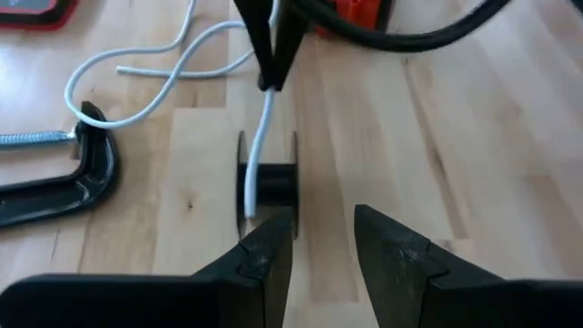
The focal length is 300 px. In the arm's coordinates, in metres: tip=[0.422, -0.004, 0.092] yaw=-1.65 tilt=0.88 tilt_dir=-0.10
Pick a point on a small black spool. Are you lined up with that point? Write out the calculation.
Small black spool: at (267, 182)
Spot straight below the gripper: (304, 271)
Gap right in the picture: about -0.024 m
Gap up in the picture: about 0.043 m
Picture right, in the arm's axes = (cos(yaw), sin(yaw)) = (cos(-1.65), sin(-1.65)) = (-0.079, -0.997)
Picture up, in the arm's axes = (-sin(yaw), cos(yaw)) = (0.997, -0.079)
Move = gap right * picture right + gap up * picture up = -0.024 * (-0.079, -0.997) + 0.043 * (0.997, -0.079) = (0.045, 0.021) m
Target = tip + move = (0.422, -0.004) + (0.045, 0.021) = (0.467, 0.017) m
Length of the move = sqrt(0.045^2 + 0.021^2) = 0.050 m
Lined up (within 0.02 m)? 0.050 >= 0.02, so no
